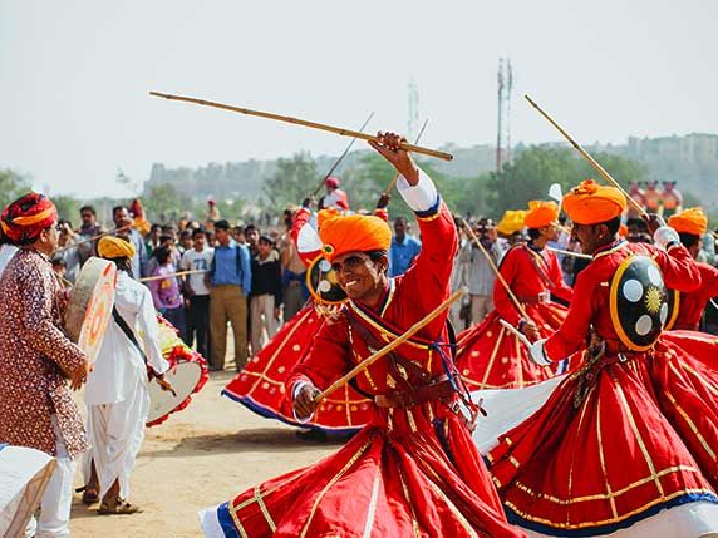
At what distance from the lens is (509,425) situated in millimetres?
6542

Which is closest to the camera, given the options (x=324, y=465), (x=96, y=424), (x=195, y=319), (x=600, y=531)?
(x=324, y=465)

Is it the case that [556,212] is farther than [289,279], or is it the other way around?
[289,279]

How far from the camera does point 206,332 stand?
56.2 ft

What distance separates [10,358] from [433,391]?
2.69 m

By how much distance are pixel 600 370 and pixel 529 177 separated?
66922 mm

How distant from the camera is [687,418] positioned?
5.91 m

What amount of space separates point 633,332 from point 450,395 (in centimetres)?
163

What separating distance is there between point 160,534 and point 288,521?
11.6 ft

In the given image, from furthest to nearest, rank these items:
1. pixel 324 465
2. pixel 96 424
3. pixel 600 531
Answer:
pixel 96 424
pixel 600 531
pixel 324 465

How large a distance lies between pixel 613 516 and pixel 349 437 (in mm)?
5581

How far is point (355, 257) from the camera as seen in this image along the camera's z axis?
491cm

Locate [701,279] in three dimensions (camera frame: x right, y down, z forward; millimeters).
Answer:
(2195, 64, 6755)

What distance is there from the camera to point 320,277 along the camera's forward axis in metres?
10.4

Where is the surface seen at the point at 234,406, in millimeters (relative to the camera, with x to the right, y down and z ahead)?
(-1577, 1744, 13226)

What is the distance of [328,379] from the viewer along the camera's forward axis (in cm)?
499

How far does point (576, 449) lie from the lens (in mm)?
5885

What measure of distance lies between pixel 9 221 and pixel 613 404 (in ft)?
12.0

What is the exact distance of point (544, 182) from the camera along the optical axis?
72392 mm

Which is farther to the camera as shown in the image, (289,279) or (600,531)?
(289,279)

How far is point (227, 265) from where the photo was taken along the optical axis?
52.9ft

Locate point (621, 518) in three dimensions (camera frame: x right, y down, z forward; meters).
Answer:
(1.39, 1.32, 5.55)
